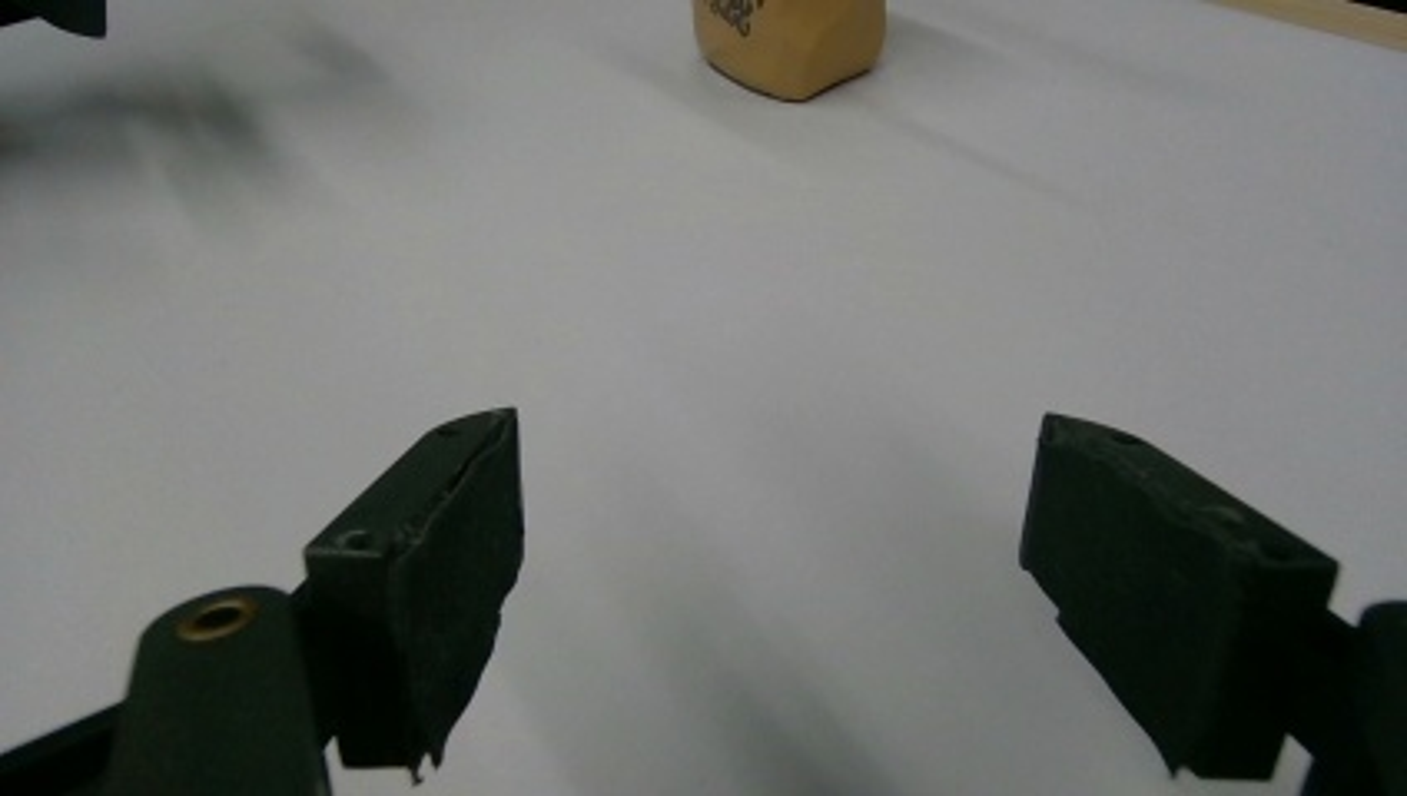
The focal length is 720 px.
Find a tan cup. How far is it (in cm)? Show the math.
Location: (788, 44)
Opposite edges: (701, 49), (881, 49)
Size in the image = 881 - 701 = 180 px
True size ≈ 7.6 cm
Depth = focal length · true size / size in the image = 720 · 7.6 / 180 = 30.4 cm
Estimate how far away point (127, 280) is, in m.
0.260
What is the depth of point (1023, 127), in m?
0.275
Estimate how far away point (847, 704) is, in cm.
14.6
